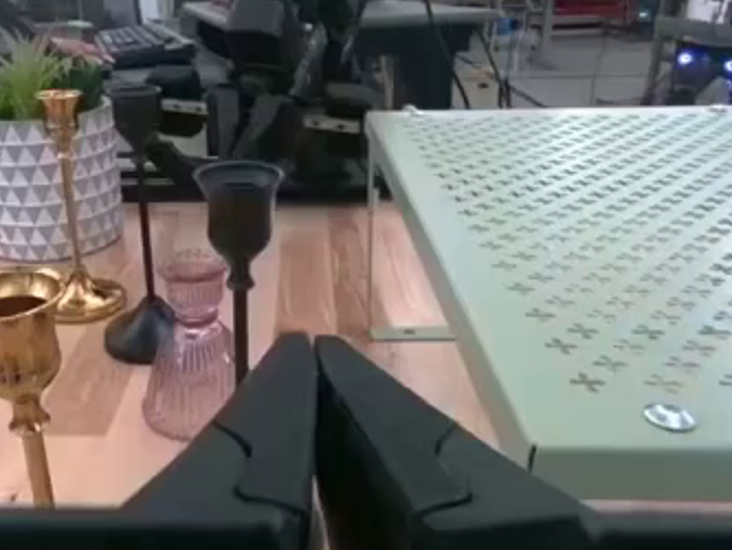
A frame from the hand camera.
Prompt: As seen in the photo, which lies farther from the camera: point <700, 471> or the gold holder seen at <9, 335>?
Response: The gold holder seen at <9, 335>.

